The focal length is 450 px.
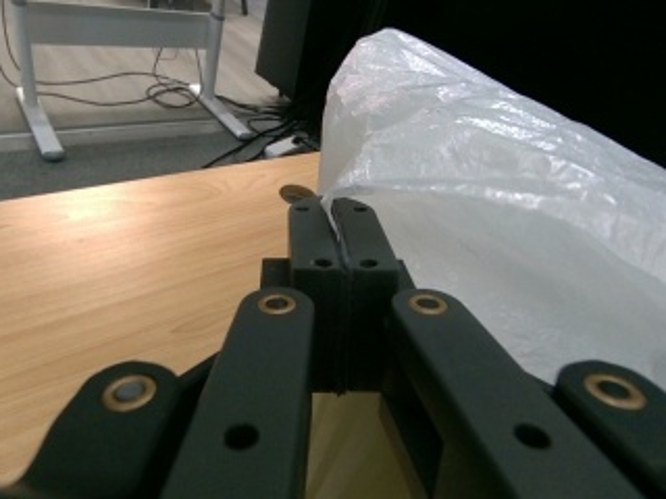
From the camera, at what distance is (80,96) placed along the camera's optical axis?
70.95 inches

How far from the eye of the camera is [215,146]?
6.001 feet

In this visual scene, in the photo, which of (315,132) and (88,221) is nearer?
(88,221)

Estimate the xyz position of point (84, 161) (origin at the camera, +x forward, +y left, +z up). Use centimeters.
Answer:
(149.9, 86.7, 30.8)

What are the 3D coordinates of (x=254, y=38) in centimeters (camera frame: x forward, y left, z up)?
(302.6, 53.6, 144.1)

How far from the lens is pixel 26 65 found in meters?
1.499

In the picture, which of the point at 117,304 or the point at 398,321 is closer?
the point at 398,321

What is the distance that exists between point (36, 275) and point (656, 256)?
1.317 feet

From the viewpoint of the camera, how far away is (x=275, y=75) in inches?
81.40

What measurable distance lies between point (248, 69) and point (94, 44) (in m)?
1.047

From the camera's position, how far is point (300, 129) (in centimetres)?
208.8

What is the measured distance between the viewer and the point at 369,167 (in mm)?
144

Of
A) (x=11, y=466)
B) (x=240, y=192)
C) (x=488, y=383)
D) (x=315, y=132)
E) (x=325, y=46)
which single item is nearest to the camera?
(x=488, y=383)

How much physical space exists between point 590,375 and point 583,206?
0.101m

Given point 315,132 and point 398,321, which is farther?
point 315,132

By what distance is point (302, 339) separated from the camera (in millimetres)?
68

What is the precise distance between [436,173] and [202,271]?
0.310 m

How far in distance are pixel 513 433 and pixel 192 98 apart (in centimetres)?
224.6

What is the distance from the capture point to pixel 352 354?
0.092m

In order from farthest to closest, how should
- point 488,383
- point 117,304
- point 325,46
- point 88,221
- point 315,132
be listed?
1. point 315,132
2. point 325,46
3. point 88,221
4. point 117,304
5. point 488,383

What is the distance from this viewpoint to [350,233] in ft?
0.334

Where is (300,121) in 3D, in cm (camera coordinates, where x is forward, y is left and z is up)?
(206.8, 15.2, 58.9)

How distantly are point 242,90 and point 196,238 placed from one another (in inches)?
81.07
